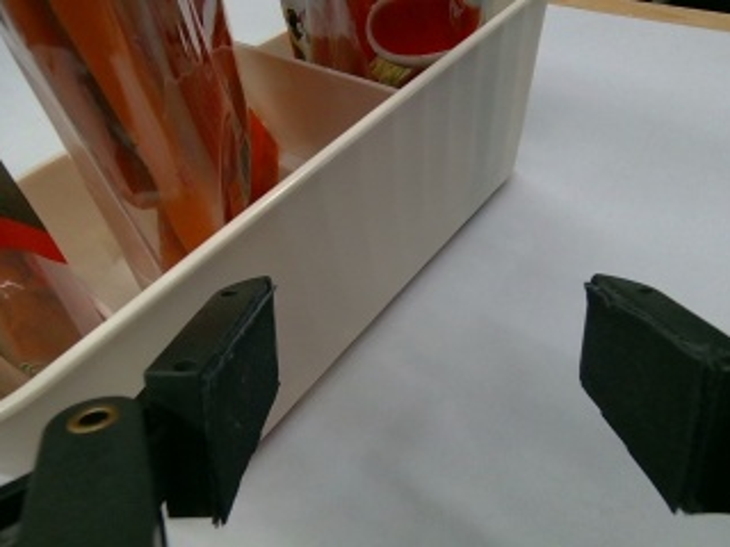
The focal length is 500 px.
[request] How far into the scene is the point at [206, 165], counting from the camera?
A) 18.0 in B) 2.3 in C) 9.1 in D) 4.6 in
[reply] D) 4.6 in
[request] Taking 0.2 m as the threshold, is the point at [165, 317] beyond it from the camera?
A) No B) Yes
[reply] A) No
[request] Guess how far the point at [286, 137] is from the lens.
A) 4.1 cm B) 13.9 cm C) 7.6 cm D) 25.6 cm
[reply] D) 25.6 cm
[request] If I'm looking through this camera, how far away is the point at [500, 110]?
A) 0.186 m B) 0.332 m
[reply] A) 0.186 m
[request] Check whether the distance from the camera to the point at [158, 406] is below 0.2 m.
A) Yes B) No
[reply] A) Yes
